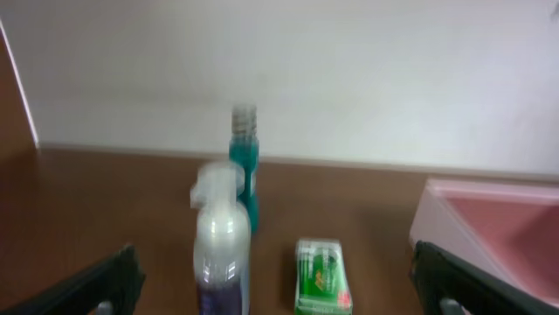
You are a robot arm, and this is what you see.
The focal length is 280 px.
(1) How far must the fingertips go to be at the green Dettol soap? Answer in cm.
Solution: About 21.9 centimeters.
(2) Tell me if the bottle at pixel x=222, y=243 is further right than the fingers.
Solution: Nope.
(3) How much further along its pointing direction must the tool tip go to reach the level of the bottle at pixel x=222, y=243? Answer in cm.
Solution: About 8.8 centimeters.
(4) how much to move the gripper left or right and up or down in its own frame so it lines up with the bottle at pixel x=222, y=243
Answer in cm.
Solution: 4.2 centimeters left and 7.5 centimeters down.
